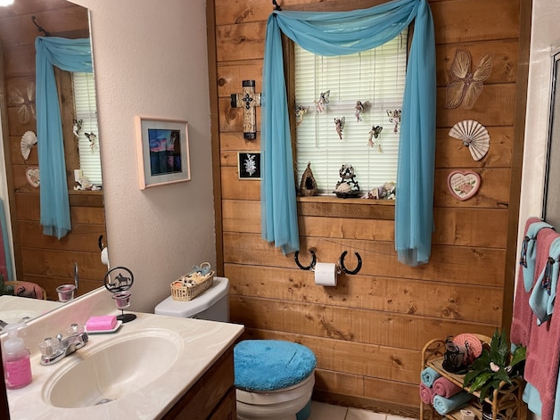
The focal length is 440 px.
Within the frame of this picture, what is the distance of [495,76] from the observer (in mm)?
2114

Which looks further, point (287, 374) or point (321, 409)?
point (321, 409)

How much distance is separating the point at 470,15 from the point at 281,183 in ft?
4.04

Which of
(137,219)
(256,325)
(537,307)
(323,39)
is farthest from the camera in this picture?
(256,325)

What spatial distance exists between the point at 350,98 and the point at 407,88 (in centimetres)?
36

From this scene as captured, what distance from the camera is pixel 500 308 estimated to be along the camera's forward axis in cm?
225

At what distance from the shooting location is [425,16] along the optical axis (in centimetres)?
209

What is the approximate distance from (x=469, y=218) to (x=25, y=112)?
1.99m

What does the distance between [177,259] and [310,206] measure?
0.78 meters

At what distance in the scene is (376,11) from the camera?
2181 mm

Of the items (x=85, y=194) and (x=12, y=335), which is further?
(x=85, y=194)

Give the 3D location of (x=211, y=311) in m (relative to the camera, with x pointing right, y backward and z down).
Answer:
(-0.33, -2.12, 0.49)

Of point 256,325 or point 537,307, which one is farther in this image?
point 256,325

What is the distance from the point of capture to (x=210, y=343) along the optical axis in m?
1.51

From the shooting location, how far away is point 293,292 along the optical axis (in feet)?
8.52

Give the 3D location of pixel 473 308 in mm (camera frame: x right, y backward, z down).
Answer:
(1003, -2290, 510)

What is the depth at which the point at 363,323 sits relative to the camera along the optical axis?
97.9 inches

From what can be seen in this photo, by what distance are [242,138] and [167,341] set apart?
133 cm

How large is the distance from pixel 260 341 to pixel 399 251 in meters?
0.85

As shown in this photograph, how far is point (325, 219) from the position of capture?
247 cm

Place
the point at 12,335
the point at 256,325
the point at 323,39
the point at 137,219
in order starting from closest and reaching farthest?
the point at 12,335
the point at 137,219
the point at 323,39
the point at 256,325

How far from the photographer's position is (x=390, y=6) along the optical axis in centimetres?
216

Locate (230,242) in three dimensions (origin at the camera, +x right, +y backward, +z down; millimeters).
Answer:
(-302, -2691, 196)
